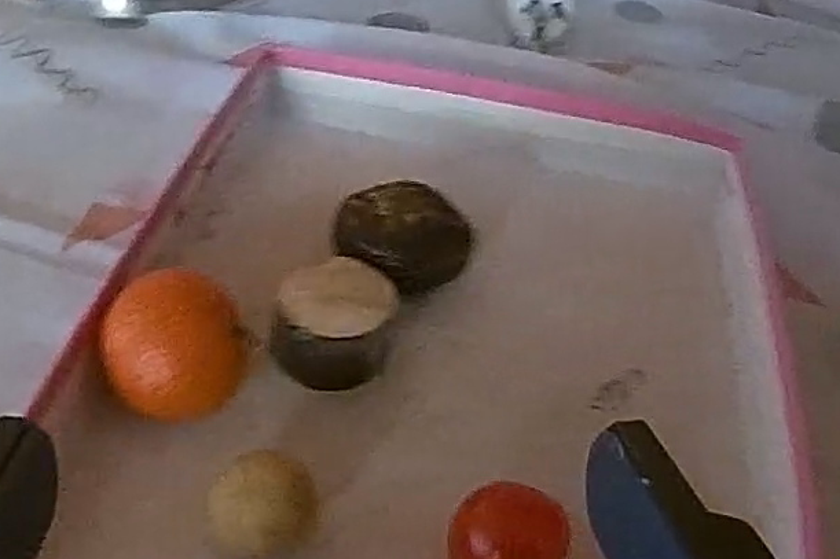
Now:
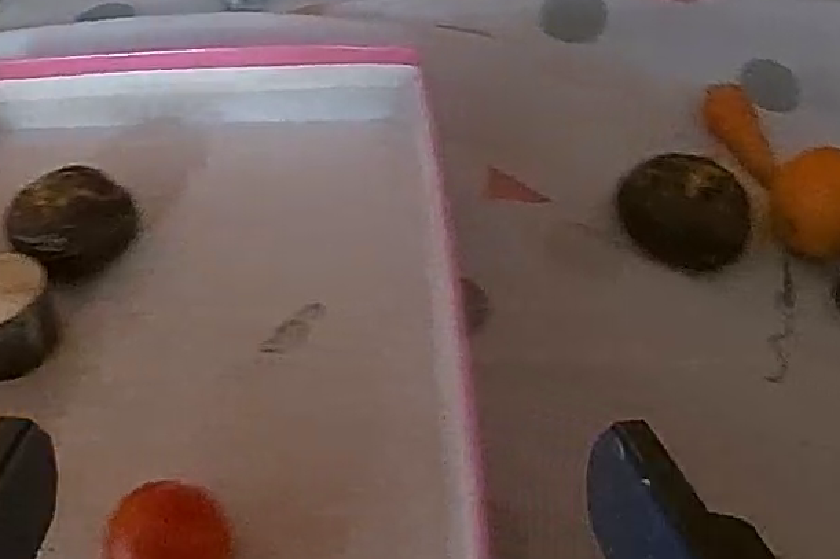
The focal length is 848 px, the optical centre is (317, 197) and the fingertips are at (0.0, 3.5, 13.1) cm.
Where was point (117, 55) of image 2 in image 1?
[441, 74]
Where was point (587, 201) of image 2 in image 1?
out of view
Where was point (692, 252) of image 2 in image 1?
out of view
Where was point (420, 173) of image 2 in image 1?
[739, 260]
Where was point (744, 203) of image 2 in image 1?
out of view
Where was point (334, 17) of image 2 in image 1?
[634, 80]
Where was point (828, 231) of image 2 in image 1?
out of view
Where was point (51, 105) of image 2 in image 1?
[356, 107]
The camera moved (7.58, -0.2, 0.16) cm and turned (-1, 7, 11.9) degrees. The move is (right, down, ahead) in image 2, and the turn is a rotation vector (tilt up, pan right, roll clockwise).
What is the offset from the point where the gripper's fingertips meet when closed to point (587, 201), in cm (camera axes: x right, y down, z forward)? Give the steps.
In image 1: out of view, so can't triangulate
Depth ≈ 29.1 cm
Right of the camera ≈ 9.6 cm
Down from the camera ≈ 0.1 cm
Offset = (right, down, depth) - fingertips = (9.6, 0.1, 29.1) - (0.0, 3.5, 13.1) = (9.6, -3.4, 16.0) cm
Between the fingers? no
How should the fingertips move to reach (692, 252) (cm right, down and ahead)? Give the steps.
In image 1: out of view, so can't triangulate
Depth ≈ 25.9 cm
Right of the camera ≈ 12.3 cm
Down from the camera ≈ 1.8 cm
Offset = (right, down, depth) - fingertips = (12.3, 1.8, 25.9) - (0.0, 3.5, 13.1) = (12.3, -1.7, 12.8) cm
Between the fingers? no
